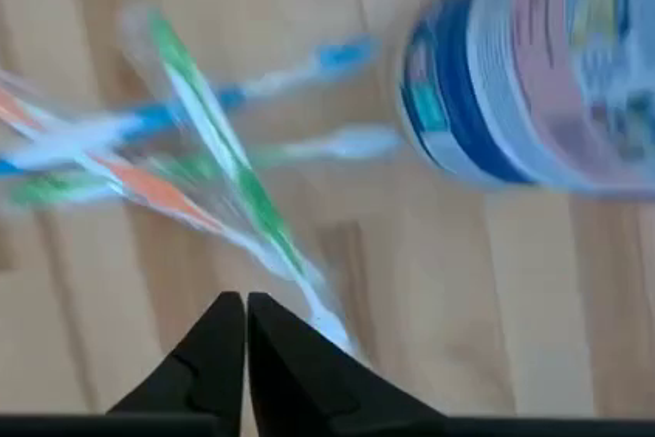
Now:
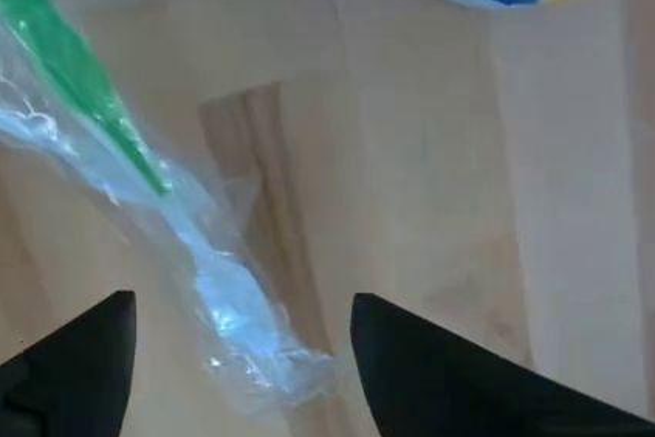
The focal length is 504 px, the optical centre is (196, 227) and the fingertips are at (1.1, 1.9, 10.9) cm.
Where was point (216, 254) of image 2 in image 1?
[323, 307]
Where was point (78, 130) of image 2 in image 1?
[264, 240]
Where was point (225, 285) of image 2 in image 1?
[327, 324]
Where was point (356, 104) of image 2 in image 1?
[404, 235]
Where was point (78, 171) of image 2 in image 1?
[260, 260]
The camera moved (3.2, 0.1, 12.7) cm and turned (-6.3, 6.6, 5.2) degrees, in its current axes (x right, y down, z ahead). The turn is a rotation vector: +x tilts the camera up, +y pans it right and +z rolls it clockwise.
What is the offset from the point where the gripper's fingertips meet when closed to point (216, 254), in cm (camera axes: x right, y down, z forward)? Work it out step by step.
Match in image 1: (323, 307)
Lens distortion: small
With the camera's turn undone = (323, 307) rotated by (6.3, -6.6, -5.2) degrees = (266, 241)
Parallax in x = 266 - 216 = 50 px
Pixels from centre = 266 - 196 = 70 px
Depth = (focal length * move right - pixels from centre * move ahead) / parallax = (504 * 3.2 - 70 * 12.7) / 50 = (1612.8 - 889) / 50 = 723.8 / 50 = 14.5 cm
Right of the camera = (x - centre x) * depth / focal length = (216 - 196) * 14.5 / 504 = 0.6 cm
Down from the camera = (y - centre y) * depth / focal length = (254 - 227) * 14.5 / 504 = 0.8 cm
From the fingertips = (right, down, depth) - fingertips = (0.6, 0.8, 14.5) - (1.1, 1.9, 10.9) = (-0.5, -1.1, 3.6) cm
Between the fingers? no
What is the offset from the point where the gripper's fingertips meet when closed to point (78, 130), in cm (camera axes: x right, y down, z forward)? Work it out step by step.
Match in image 1: (264, 240)
Lens distortion: small
With the camera's turn undone = (264, 240) rotated by (6.3, -6.6, -5.2) degrees = (204, 181)
Parallax in x = 204 - 78 = 126 px
Pixels from centre = 204 - 196 = 8 px
Depth = (focal length * move right - pixels from centre * move ahead) / parallax = (504 * 3.2 - 8 * 12.7) / 126 = (1612.8 - 101.6) / 126 = 1511.2 / 126 = 12.0 cm
Right of the camera = (x - centre x) * depth / focal length = (78 - 196) * 12.0 / 504 = -2.8 cm
Down from the camera = (y - centre y) * depth / focal length = (130 - 227) * 12.0 / 504 = -2.3 cm
From the fingertips = (right, down, depth) - fingertips = (-2.8, -2.3, 12.0) - (1.1, 1.9, 10.9) = (-3.9, -4.2, 1.1) cm
Between the fingers? no
